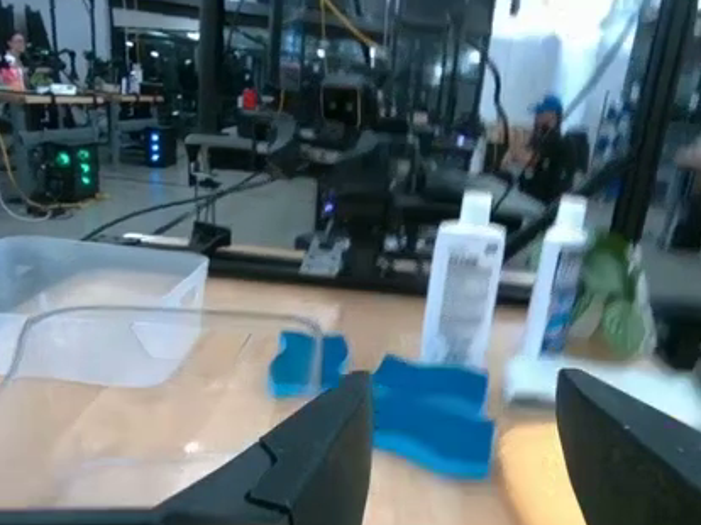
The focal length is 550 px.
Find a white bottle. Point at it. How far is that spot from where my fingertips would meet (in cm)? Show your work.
Where the fingertips would meet: at (462, 387), depth ≈ 11.0 cm
White bottle: at (468, 251), depth ≈ 48.9 cm
Ahead = object depth - fingertip depth = 48.9 - 11.0 = 37.9 cm
Right of the fingertips ≈ 4.1 cm
Down from the fingertips ≈ -5.5 cm
Total distance = sqrt(ahead^2 + right^2 + down^2) = sqrt(37.9^2 + 4.1^2 + (-5.5)^2) = 38.5 cm
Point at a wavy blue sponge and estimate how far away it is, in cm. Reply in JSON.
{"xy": [292, 364], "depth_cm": 48.9}
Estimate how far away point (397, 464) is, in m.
0.39
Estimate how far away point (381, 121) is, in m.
0.58
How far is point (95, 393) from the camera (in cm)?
43.4
